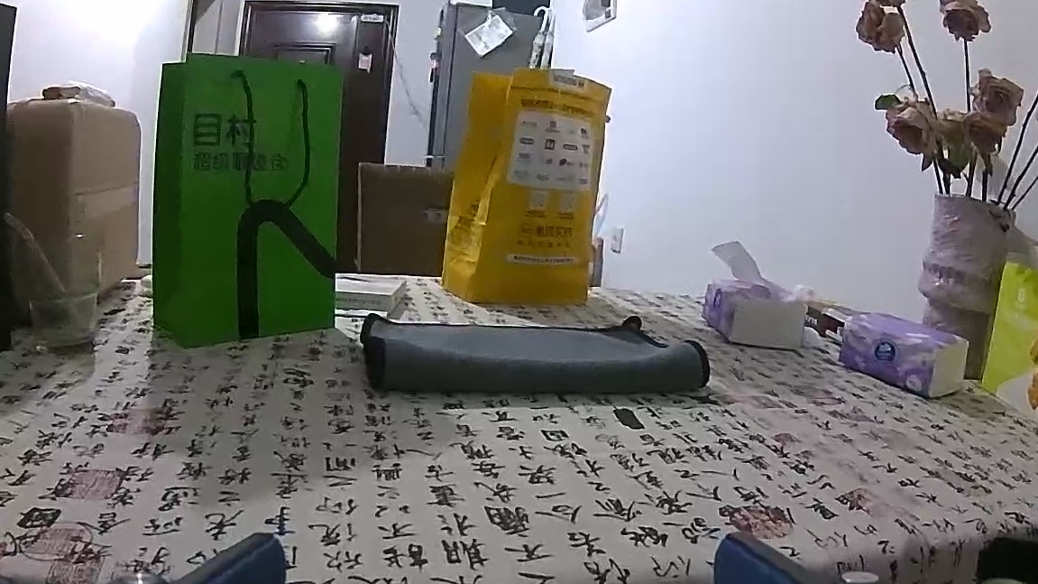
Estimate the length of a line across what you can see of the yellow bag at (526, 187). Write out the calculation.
Physical size ~ 19.1 cm
Opposite edges: (455, 180), (596, 195)
Size in pixels = sqrt((596 - 455)**2 + (195 - 180)**2) = 142 px
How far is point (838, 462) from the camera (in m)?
0.45
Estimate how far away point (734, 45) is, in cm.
149.9
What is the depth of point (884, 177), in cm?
102.6
